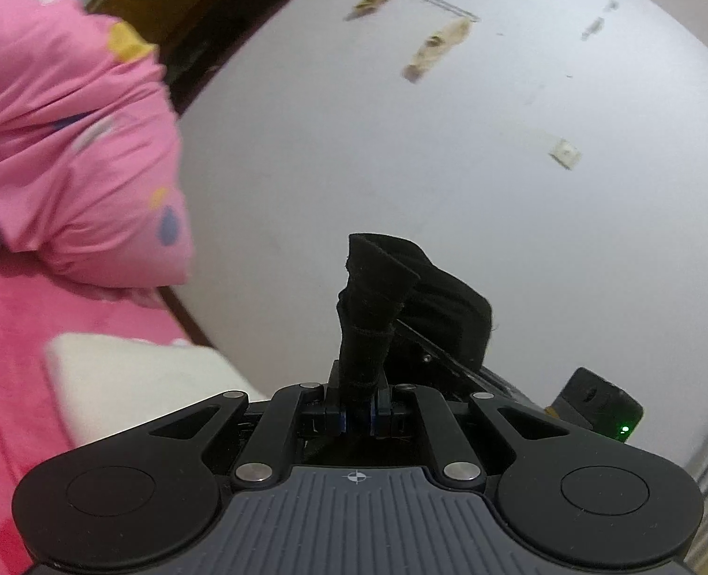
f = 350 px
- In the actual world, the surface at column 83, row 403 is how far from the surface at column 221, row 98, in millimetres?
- ~1554 millimetres
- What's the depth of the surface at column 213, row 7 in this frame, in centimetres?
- ~165.3 centimetres
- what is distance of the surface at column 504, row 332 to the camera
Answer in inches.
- ~38.6 inches
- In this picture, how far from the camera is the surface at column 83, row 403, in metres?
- ~0.197 metres
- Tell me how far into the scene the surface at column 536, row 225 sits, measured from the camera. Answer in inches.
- ~37.8 inches
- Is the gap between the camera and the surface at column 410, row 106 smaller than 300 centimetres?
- yes
